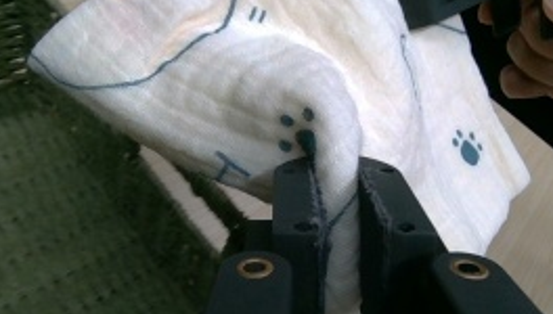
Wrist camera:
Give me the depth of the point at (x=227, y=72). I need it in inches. 3.9 inches or so.
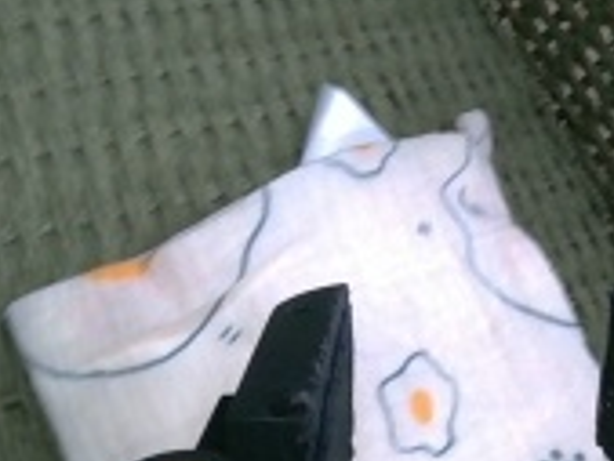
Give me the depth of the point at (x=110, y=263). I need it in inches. 9.7 inches or so.
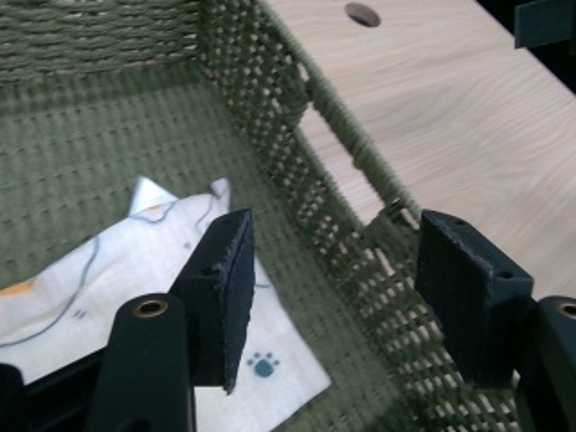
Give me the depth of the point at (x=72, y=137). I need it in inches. 11.4 inches or so.
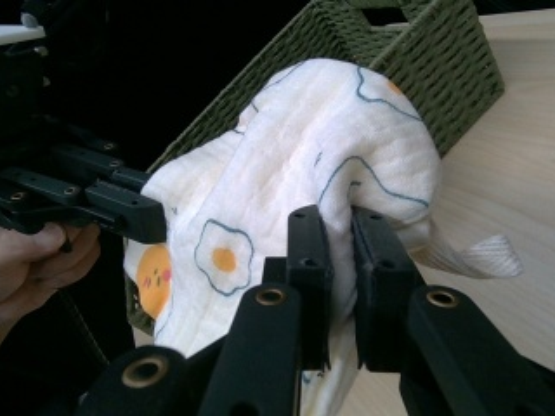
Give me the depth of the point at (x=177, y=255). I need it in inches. 6.2 inches or so.
